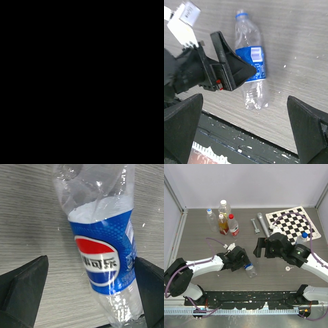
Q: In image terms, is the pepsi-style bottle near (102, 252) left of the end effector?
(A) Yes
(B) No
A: (B)
